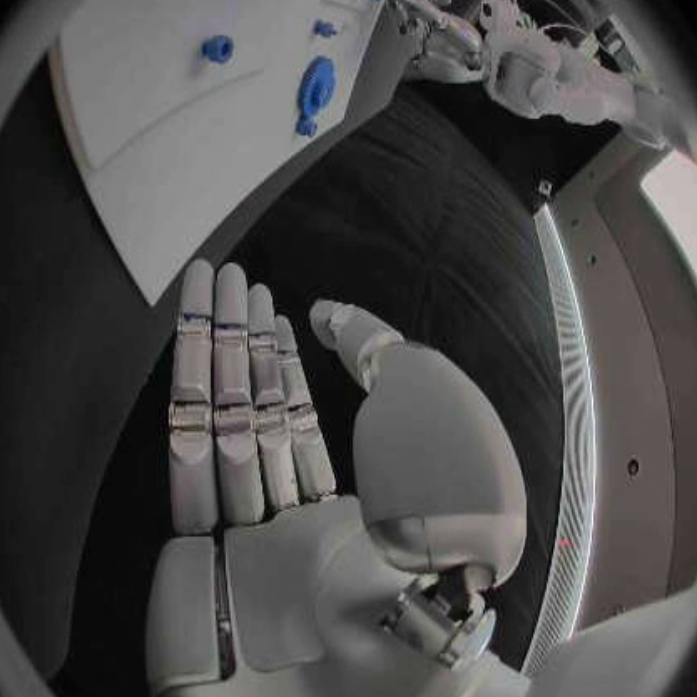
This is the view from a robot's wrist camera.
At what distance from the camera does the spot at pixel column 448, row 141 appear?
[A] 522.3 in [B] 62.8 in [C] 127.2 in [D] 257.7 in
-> [B]
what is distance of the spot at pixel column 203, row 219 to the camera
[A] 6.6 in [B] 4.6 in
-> [A]
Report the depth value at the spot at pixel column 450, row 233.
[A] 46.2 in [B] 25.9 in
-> [A]
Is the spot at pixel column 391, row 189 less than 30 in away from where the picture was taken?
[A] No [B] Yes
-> [A]
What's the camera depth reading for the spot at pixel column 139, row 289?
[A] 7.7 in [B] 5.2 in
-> [B]
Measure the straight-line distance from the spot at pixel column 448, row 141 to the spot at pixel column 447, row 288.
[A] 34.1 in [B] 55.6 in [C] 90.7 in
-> [B]
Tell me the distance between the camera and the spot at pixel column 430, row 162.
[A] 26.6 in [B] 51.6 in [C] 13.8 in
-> [B]
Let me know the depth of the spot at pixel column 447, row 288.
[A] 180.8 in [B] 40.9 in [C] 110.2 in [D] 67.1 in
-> [B]
